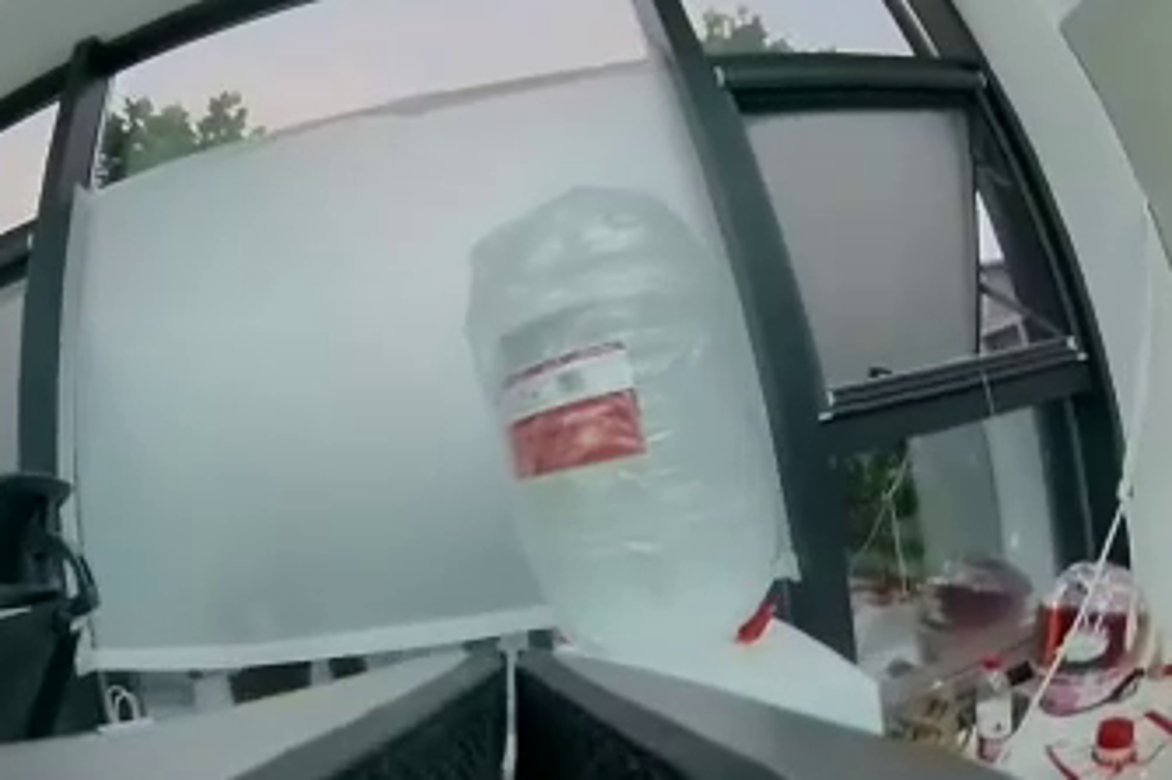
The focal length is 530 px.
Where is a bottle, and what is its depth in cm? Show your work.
Location: (606, 320)
Endpoints: (510, 453), (758, 391)
Apparent span = √((758 - 510)² + (453 - 391)²) = 256 px
Real span ≈ 24.3 cm
Distance from the camera = focal length × real span / apparent span = 530 × 24.3 / 256 = 50.3 cm
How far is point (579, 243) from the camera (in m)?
0.481
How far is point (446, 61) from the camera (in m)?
1.248
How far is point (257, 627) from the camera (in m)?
1.017
